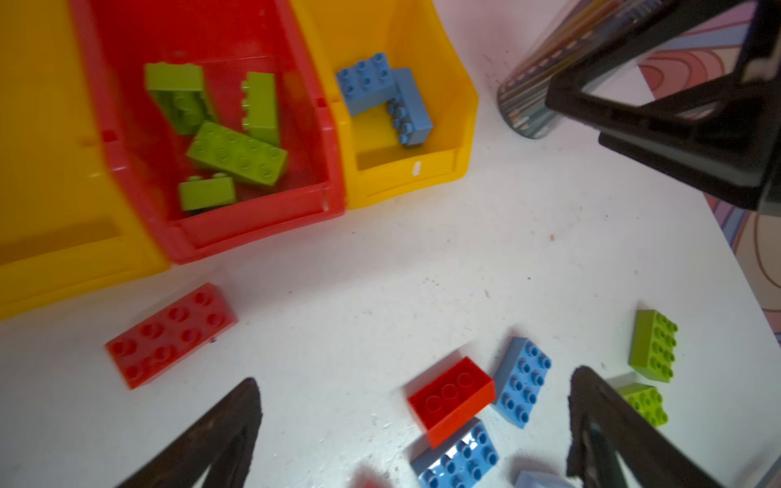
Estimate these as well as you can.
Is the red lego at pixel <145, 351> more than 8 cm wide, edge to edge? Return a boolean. False
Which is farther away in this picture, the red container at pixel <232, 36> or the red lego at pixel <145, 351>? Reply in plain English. the red container
